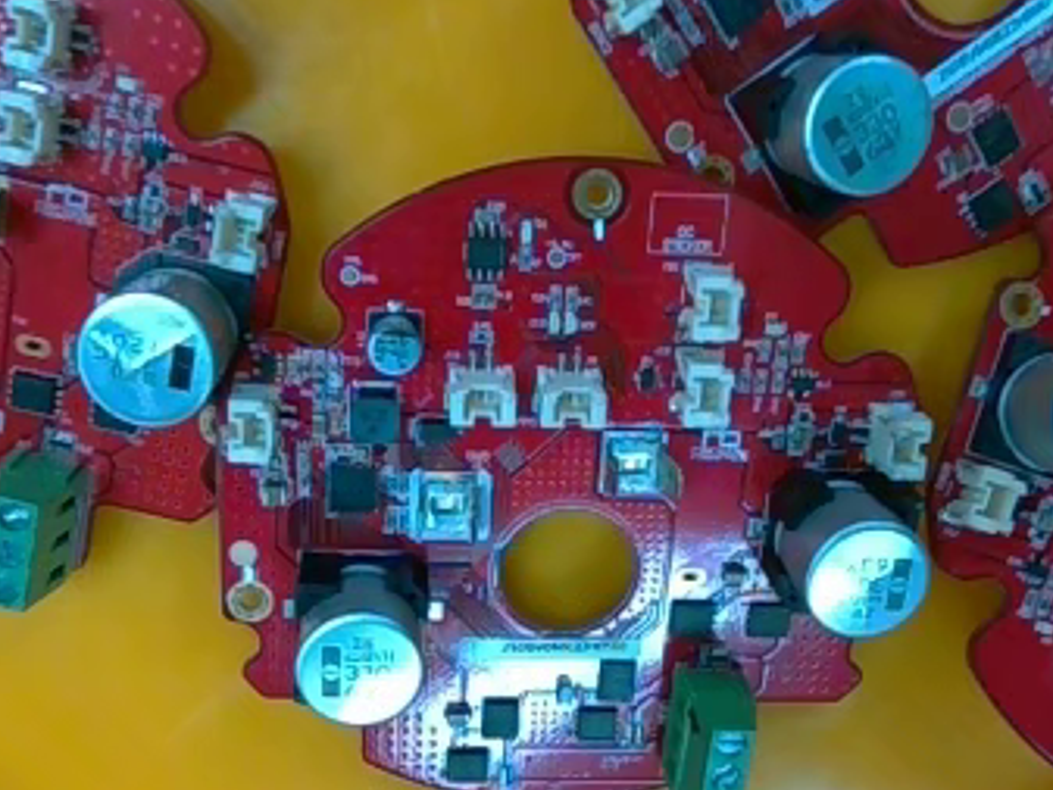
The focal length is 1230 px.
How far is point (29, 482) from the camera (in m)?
0.154
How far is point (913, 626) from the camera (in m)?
0.180
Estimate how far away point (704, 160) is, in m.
0.157
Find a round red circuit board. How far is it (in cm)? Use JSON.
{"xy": [629, 338], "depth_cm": 15.5}
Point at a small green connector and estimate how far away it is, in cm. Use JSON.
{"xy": [42, 516], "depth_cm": 15.2}
